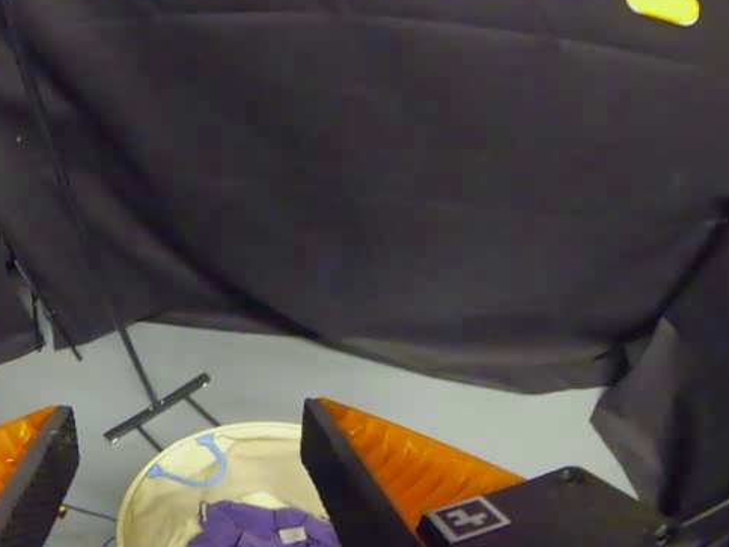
| sensor-to-spot at <8, 290> distance | 0.99 metres |
| the spot at <503, 163>/the spot at <57, 398> closer to camera | The spot at <503, 163> |
| nearest pick (the spot at <576, 234>, the spot at <232, 306>) | The spot at <576, 234> |
